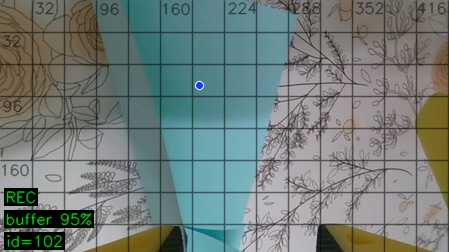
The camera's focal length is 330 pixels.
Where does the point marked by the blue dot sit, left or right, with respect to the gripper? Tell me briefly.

That's left.

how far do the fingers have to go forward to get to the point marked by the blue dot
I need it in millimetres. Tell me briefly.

64 mm.

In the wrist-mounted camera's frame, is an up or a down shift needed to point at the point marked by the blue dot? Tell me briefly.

Go up to aim at the point marked by the blue dot.

